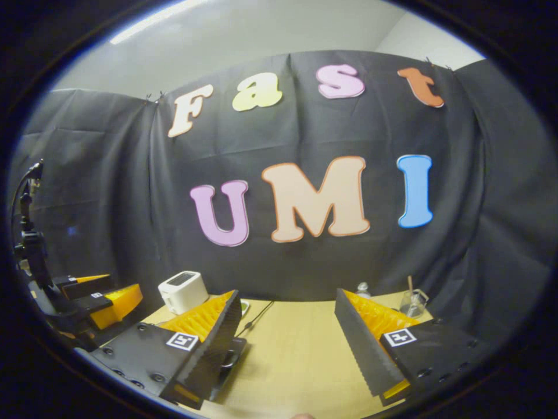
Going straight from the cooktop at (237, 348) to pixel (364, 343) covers 552 millimetres.
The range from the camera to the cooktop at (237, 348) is 408 millimetres.
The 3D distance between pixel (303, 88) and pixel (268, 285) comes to 950 millimetres.
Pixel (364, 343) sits 68 millimetres from the camera.
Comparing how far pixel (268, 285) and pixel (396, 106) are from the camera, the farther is pixel (268, 285).
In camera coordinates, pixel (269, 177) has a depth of 676 millimetres.
